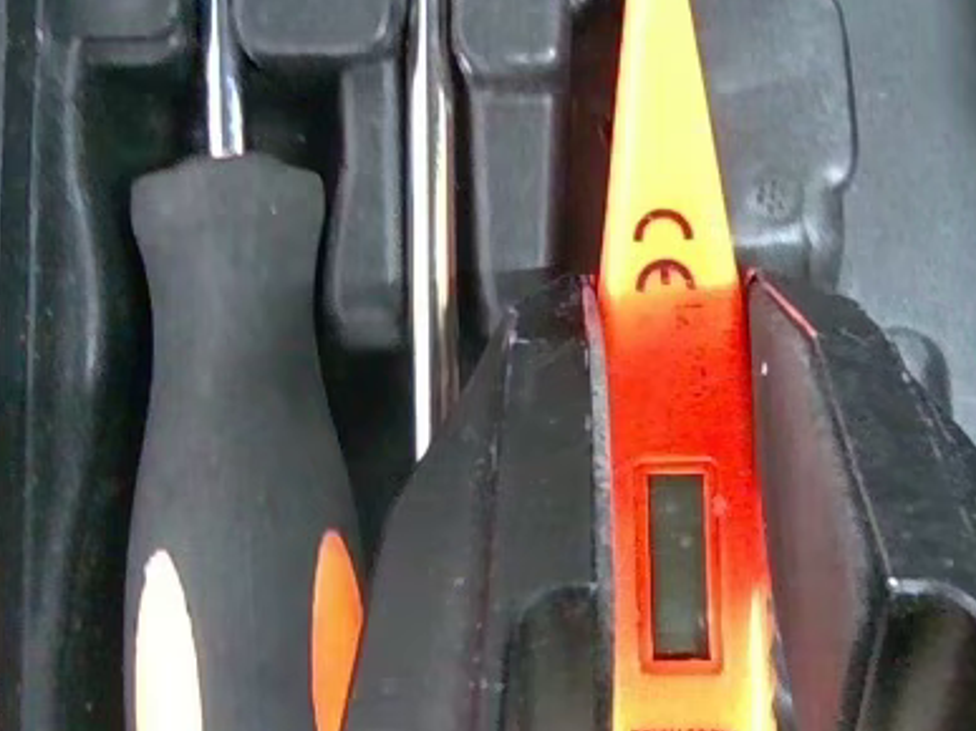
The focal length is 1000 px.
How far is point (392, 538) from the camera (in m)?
0.06
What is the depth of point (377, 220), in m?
0.10
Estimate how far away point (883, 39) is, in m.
0.13
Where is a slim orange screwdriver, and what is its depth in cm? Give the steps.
Location: (694, 669)
Opposite edges: (601, 315), (745, 314)
Span in pixels = √((745 - 601)² + (315 - 314)²) = 144 px
Actual span ≈ 1.4 cm
Depth = focal length × actual span / span in pixels = 1000 × 1.4 / 144 = 9.7 cm
